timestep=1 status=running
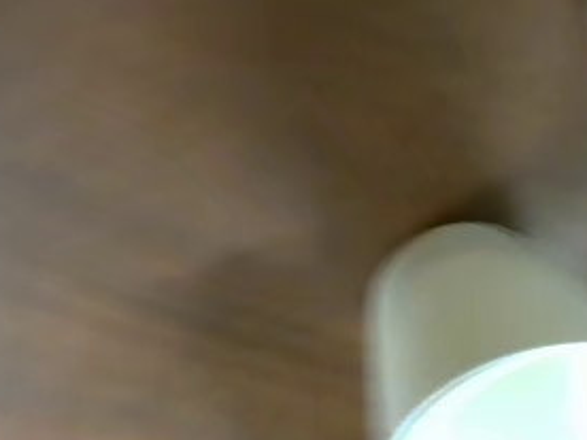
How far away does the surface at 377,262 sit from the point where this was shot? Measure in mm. 229mm
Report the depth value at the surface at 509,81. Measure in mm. 206mm
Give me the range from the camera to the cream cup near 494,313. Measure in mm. 163mm
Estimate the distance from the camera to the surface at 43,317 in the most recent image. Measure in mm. 232mm
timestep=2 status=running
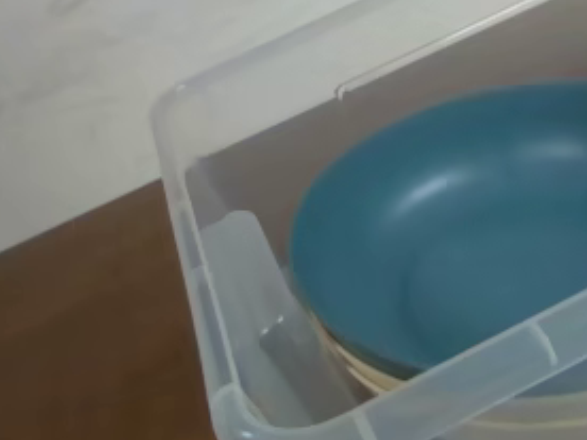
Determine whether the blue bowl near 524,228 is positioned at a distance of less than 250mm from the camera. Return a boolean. false
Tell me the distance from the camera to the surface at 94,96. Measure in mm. 597mm
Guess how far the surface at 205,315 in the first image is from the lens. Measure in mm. 235mm
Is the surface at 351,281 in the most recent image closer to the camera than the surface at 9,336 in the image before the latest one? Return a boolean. false
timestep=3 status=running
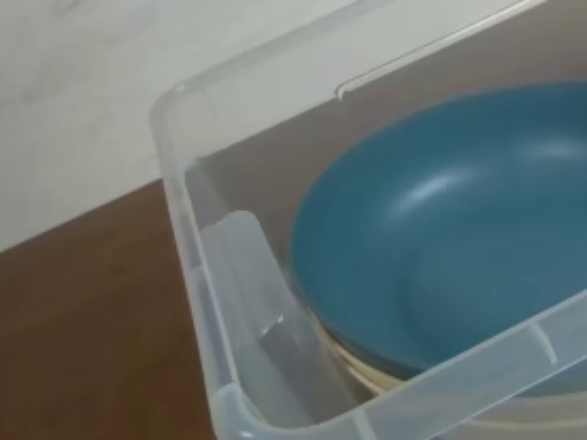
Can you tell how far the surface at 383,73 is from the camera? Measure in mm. 398mm
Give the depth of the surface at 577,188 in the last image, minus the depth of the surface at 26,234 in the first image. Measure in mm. 125mm
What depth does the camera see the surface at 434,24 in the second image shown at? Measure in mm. 392mm
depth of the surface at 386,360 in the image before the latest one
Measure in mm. 234mm
